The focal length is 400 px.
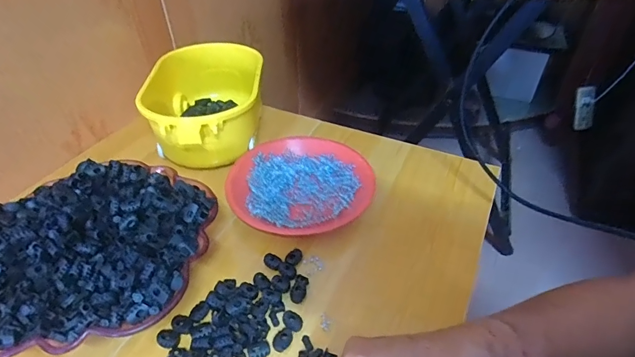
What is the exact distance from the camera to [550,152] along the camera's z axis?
151.2cm

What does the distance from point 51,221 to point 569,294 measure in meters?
0.488

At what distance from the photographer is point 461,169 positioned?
591mm

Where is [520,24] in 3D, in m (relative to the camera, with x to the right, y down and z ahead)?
(0.364, -0.275, 0.720)

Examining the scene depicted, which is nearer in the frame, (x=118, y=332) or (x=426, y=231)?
(x=118, y=332)

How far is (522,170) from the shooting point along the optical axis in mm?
1420

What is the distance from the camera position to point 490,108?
5.369 feet

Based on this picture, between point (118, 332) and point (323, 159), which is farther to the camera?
point (323, 159)

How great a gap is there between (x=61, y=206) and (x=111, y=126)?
277mm

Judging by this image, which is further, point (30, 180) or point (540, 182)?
point (540, 182)

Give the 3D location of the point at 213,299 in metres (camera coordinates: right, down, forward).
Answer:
(-0.109, 0.128, 0.425)

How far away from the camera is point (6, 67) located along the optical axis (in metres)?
0.517

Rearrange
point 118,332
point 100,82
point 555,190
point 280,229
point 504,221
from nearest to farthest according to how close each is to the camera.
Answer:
point 118,332 < point 280,229 < point 100,82 < point 504,221 < point 555,190

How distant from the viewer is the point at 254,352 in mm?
389

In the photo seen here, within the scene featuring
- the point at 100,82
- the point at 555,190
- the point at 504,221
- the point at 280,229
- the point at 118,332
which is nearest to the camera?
the point at 118,332

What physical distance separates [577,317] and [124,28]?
711 millimetres

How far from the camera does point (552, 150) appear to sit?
1.529 metres

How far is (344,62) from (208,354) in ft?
3.878

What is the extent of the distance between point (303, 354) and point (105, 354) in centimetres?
19.7

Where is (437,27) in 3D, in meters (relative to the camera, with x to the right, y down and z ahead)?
(0.301, -0.379, 1.011)

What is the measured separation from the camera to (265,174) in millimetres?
566

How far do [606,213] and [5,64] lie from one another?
1.372 m

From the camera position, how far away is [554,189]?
1.377 m
